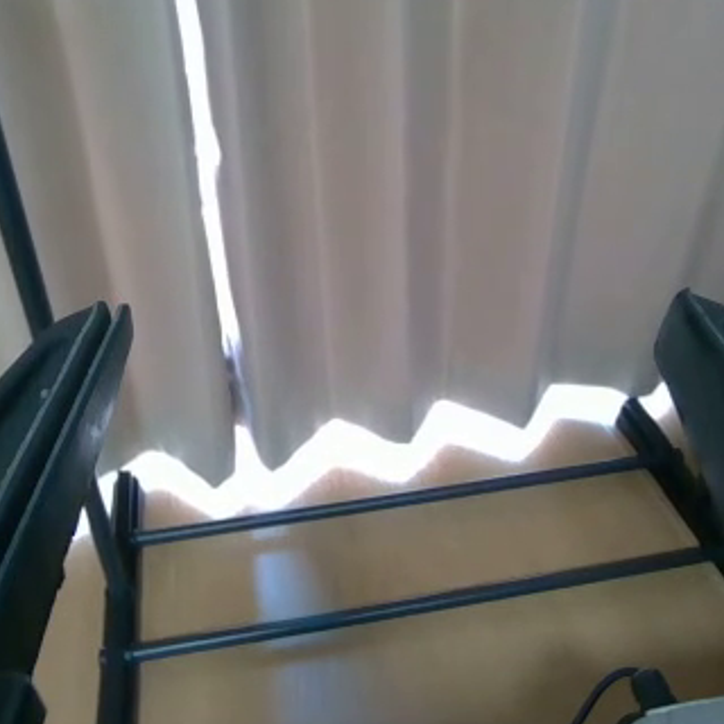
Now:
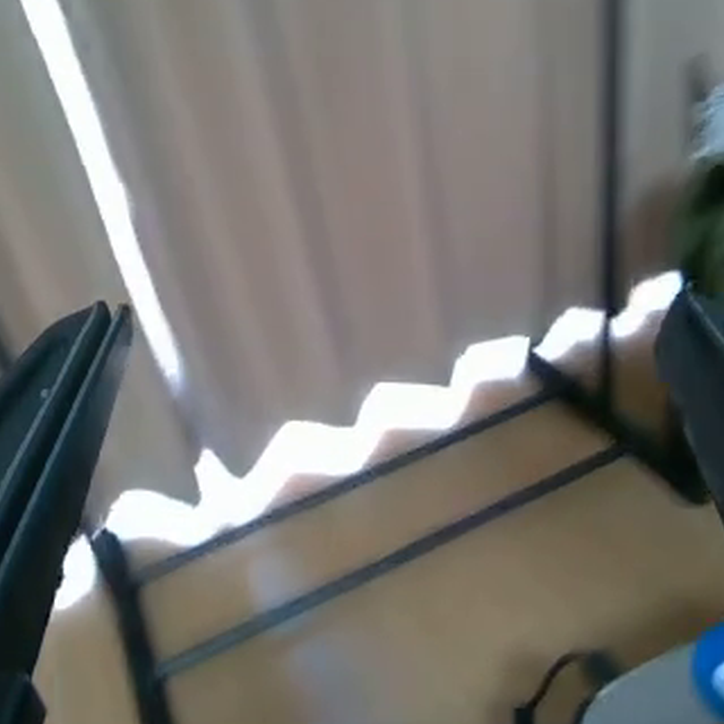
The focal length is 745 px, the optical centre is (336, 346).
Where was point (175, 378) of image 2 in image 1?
[232, 343]
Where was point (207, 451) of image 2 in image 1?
[243, 432]
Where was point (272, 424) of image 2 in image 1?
[320, 418]
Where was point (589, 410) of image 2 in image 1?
[678, 493]
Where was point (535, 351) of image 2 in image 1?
[633, 405]
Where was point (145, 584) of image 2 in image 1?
[148, 549]
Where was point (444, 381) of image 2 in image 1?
[523, 421]
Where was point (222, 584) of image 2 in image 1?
[227, 572]
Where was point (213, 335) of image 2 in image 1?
[283, 307]
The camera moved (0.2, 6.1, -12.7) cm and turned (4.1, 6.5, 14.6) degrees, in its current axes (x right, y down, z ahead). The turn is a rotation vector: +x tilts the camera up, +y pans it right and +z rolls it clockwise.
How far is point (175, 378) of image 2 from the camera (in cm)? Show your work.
Same point in image 1: (232, 343)
Lens distortion: small
Corrected for the turn = (232, 343) rotated by (-4.1, -6.5, -14.6) degrees = (154, 434)
Parallax in y = 434 - 378 = 56 px
Pixels from centre = 434 - 346 = 88 px
Depth = (focal length * move down - pixels from centre * move ahead) / parallax = (745 * 6.1 - 88 * (-12.7)) / 56 = (4544.5 - (-1117.6)) / 56 = 5662.1 / 56 = 101.1 cm
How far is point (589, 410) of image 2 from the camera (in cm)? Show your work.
Same point in image 1: (678, 493)
Lens distortion: small
Corrected for the turn = (678, 493) rotated by (-4.1, -6.5, -14.6) degrees = (616, 462)
Parallax in y = 462 - 410 = 52 px
Pixels from centre = 462 - 346 = 116 px
Depth = (focal length * move down - pixels from centre * move ahead) / parallax = (745 * 6.1 - 116 * (-12.7)) / 52 = (4544.5 - (-1473.2)) / 52 = 6017.7 / 52 = 115.7 cm
